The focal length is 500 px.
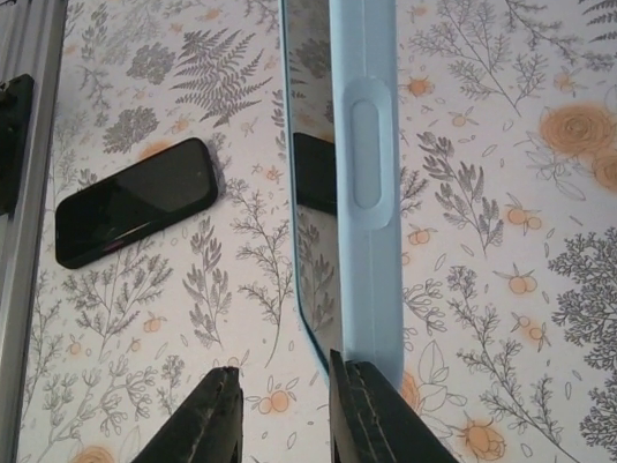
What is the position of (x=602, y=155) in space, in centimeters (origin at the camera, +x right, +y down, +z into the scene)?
(19.1, -5.0, 32.8)

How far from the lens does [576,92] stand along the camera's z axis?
1.166 ft

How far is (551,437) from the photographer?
0.26 m

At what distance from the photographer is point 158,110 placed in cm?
48.2

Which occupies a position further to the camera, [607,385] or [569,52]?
[569,52]

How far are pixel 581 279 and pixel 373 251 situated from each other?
25.4 cm

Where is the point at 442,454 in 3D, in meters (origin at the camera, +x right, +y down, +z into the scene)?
(0.017, 0.028, 0.063)

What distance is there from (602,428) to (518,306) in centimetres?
7.3

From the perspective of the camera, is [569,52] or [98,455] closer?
[98,455]

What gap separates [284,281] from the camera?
35.2 cm

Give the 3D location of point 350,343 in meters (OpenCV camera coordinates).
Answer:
(0.008, 0.021, 0.093)

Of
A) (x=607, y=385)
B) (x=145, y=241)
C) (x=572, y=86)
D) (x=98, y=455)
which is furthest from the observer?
(x=145, y=241)

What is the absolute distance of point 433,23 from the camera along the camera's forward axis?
1.405 ft

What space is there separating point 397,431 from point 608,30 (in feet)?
1.34

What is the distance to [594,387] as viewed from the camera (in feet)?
0.88

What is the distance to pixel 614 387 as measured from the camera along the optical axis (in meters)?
0.27

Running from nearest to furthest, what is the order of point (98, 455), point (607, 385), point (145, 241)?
1. point (607, 385)
2. point (98, 455)
3. point (145, 241)

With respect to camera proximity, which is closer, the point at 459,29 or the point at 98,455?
the point at 98,455

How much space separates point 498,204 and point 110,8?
0.54 meters

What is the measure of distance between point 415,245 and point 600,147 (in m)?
0.14

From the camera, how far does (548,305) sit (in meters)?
0.29

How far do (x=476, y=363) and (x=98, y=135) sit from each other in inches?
16.08

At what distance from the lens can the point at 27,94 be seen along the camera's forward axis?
546 mm
